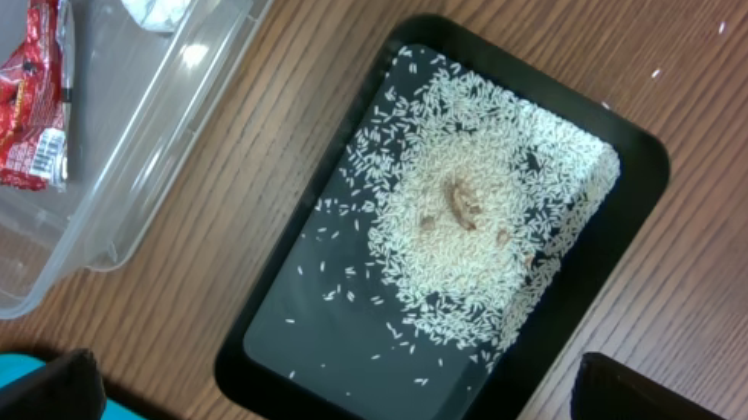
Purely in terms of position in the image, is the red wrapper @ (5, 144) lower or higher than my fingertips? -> higher
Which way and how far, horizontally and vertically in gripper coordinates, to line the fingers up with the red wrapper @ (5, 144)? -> left by 8.1in, down by 1.0in
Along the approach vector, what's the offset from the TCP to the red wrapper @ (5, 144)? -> 8.6in
